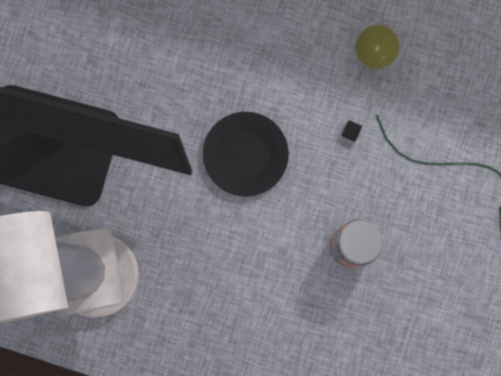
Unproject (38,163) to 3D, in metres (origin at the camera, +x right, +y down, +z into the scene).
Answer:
(-0.360, -0.042, 1.581)

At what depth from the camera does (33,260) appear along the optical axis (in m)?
1.051

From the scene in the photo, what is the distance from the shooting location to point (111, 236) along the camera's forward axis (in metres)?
1.434

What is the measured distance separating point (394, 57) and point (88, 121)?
0.617 metres

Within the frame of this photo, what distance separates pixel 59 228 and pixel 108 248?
20.1cm

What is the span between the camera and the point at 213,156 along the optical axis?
1.585 meters

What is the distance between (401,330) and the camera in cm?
156.5

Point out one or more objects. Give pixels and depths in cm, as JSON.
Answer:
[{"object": "jar", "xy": [356, 244], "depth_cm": 144.9}, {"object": "plate", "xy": [245, 153], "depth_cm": 159.3}]

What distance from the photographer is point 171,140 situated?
1139mm

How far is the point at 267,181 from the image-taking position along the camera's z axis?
157.9 centimetres

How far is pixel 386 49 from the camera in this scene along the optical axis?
5.096 ft

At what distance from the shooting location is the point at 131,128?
3.689 ft

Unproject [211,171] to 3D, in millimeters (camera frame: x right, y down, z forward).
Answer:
(-66, -29, 1578)

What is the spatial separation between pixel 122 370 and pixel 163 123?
42.4 cm

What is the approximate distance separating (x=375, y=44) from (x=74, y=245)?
2.003 ft
